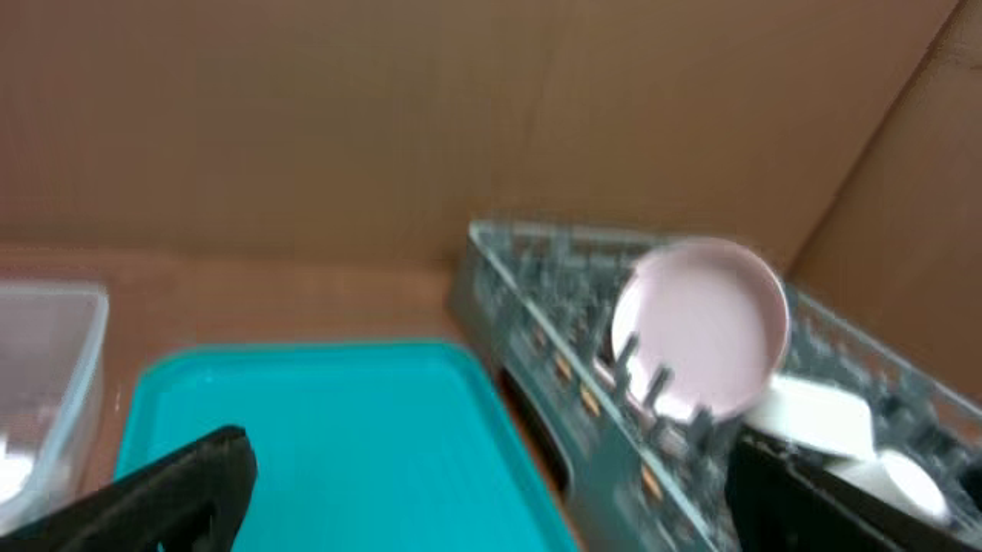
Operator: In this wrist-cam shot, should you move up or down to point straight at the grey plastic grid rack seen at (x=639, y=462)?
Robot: Down.
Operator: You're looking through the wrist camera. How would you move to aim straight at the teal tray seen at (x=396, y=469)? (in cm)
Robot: Left by 7.8 cm, down by 24.7 cm.
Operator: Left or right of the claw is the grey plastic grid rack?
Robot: Right.
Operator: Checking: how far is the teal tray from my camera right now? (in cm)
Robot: 40.5 cm.
